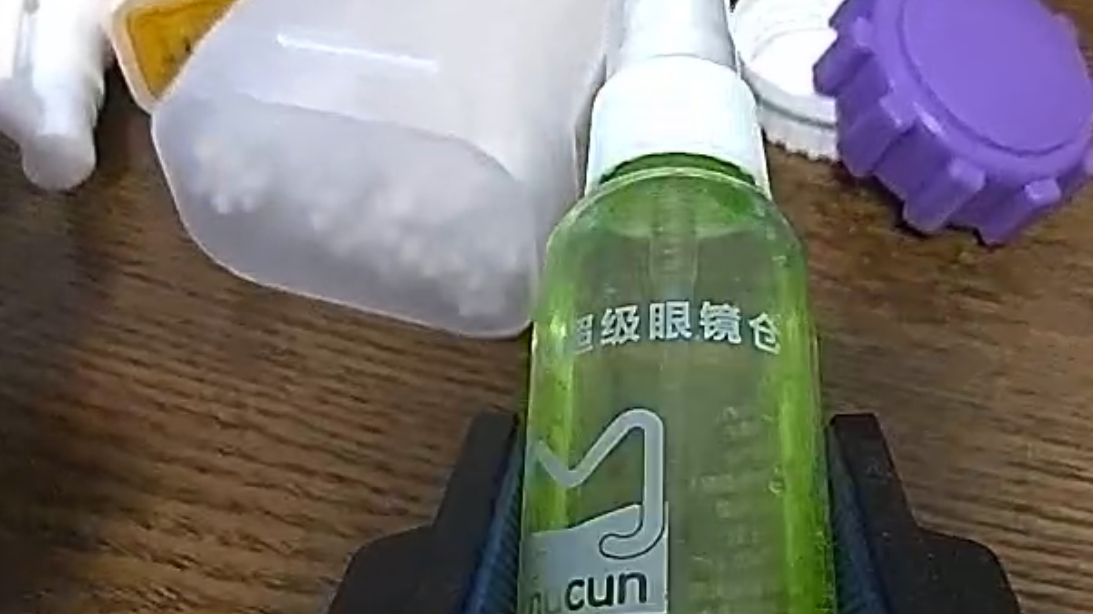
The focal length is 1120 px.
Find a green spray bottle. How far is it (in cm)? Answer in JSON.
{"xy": [676, 554], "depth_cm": 9.1}
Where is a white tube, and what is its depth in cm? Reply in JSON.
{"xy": [49, 9], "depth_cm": 19.2}
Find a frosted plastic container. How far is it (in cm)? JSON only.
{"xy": [422, 82], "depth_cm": 15.3}
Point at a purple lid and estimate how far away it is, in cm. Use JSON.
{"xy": [966, 91], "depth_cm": 17.7}
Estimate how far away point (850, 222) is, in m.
0.192
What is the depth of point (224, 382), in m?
0.164
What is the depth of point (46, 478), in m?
0.148
